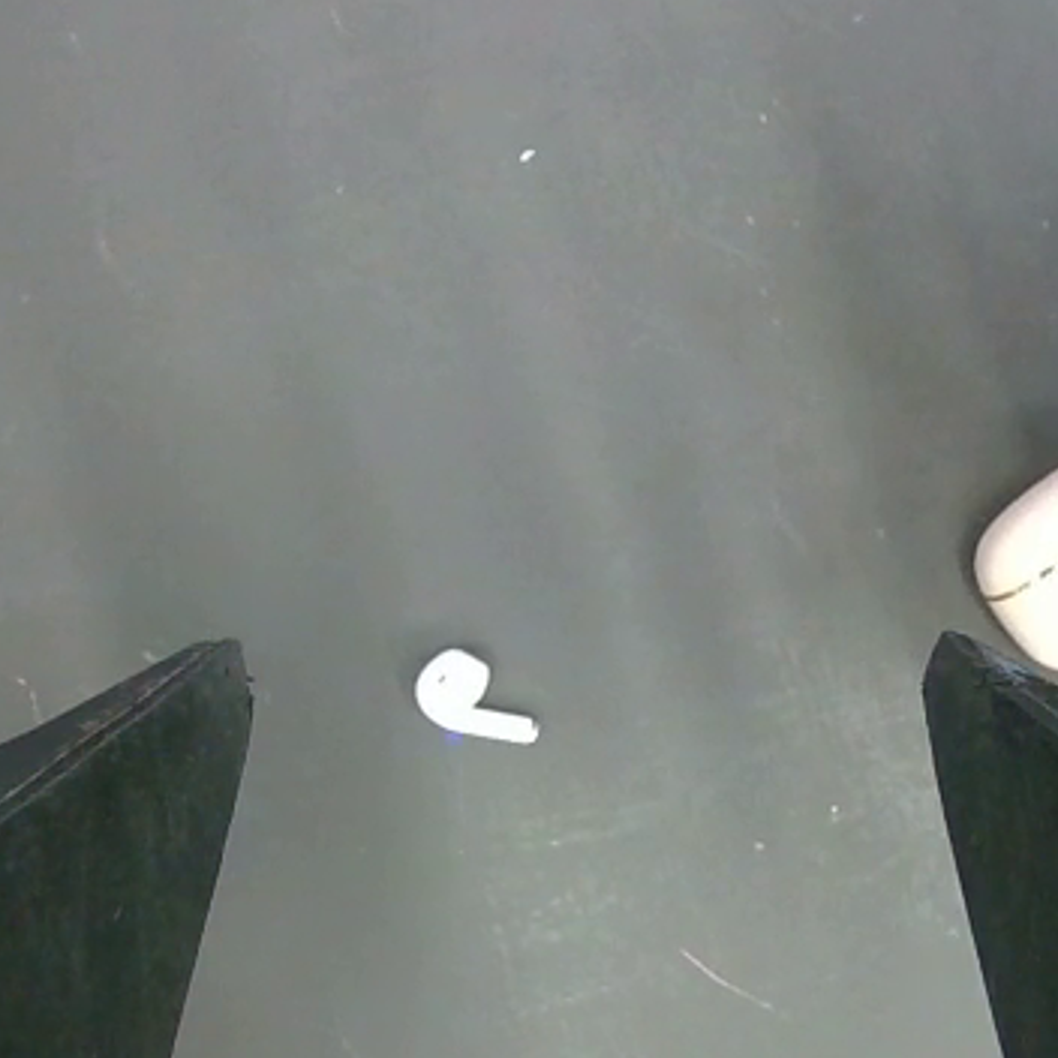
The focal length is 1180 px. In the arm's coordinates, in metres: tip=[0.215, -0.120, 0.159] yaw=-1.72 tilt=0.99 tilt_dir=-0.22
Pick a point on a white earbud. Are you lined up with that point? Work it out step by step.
White earbud: at (455, 680)
Going straight down, the gripper lands at: (525, 664)
Offset right in the image ≈ -0.018 m
Offset up in the image ≈ -0.005 m
Image right, in the arm's axes = (cos(yaw), sin(yaw)) = (cos(-1.72), sin(-1.72)) = (-0.149, -0.989)
Image up, in the arm's axes = (-sin(yaw), cos(yaw)) = (0.989, -0.149)
Move = offset right × image right + offset up × image up = -0.018 × (-0.149, -0.989) + (-0.005) × (0.989, -0.149) = (-0.002, 0.019) m
New position = tip + move = (0.215, -0.120) + (-0.002, 0.019) = (0.213, -0.101) m
Distance to move = √((-0.002)² + 0.019²) = 0.019 m
Lined up (within 0.02 m)? 0.019 < 0.02, so yes
